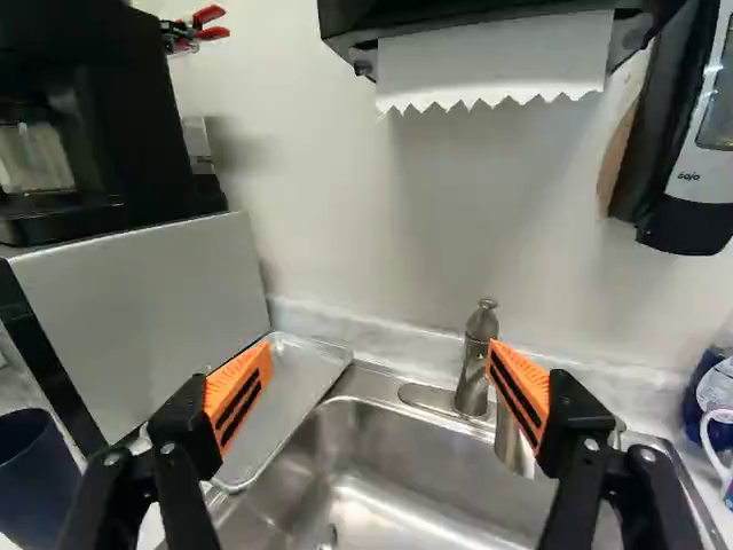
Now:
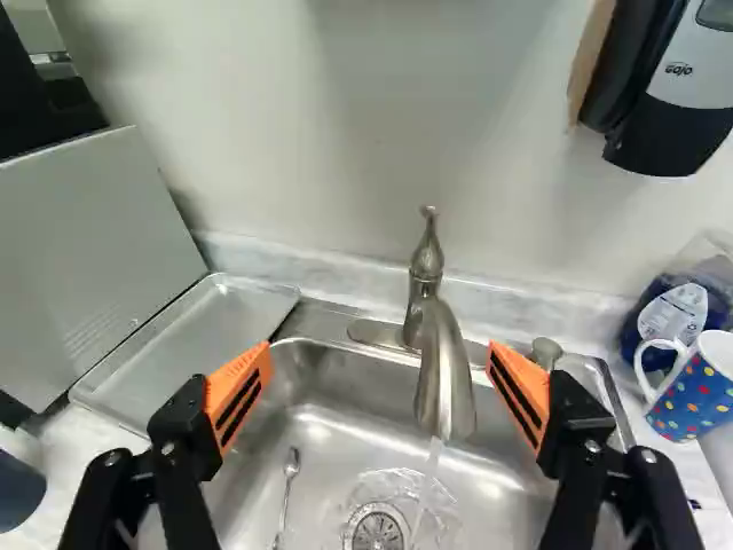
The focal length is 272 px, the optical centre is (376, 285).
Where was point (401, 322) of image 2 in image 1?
[453, 388]
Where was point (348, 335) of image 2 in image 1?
[398, 397]
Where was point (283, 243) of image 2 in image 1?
[341, 308]
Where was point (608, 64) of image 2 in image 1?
[628, 174]
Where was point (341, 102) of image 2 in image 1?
[410, 199]
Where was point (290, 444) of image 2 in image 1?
[329, 521]
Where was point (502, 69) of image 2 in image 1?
[540, 178]
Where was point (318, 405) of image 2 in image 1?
[362, 477]
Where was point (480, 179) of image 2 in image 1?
[525, 258]
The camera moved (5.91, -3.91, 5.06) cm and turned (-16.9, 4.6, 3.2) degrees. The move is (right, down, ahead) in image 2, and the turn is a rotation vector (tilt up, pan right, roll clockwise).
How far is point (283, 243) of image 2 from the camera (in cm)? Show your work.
In image 1: (341, 308)
Lens distortion: small
Without the rotation = (341, 308) rotated by (16.9, -4.6, -3.2) degrees = (317, 229)
Parallax in x = 317 - 283 = 34 px
Pixels from centre = 317 - 376 = -59 px
Depth = (focal length * move right - pixels from centre * move ahead) / parallax = (272 * 5.91 - (-59) * 5.06) / 34 = (1607.52 - (-298.54)) / 34 = 1906.06 / 34 = 56.1 cm
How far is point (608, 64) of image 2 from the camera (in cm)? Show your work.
In image 1: (628, 174)
Lens distortion: too large to triangulate
Depth by eye ~ 25.7 cm
